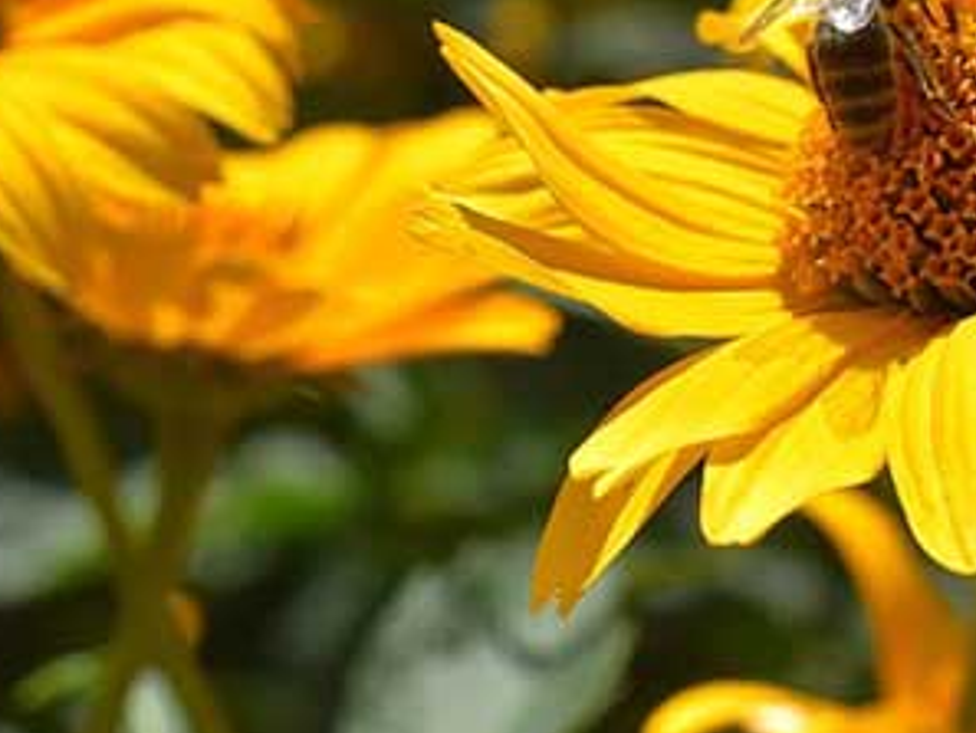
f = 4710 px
[request] The blurred flower in background at pixel (303, 264) is how far from the camera?
A: 62.8 cm B: 32.4 cm C: 8.6 cm D: 16.7 cm
[reply] B
[request] distance from camera to the green leaf at pixel (468, 698)?
A: 31.8 cm B: 53.9 cm
[reply] A
[request] Quick check: how far is the green leaf at pixel (468, 698) from the blurred flower in background at pixel (303, 264)?
A: 3.2 cm B: 1.6 cm
[reply] A
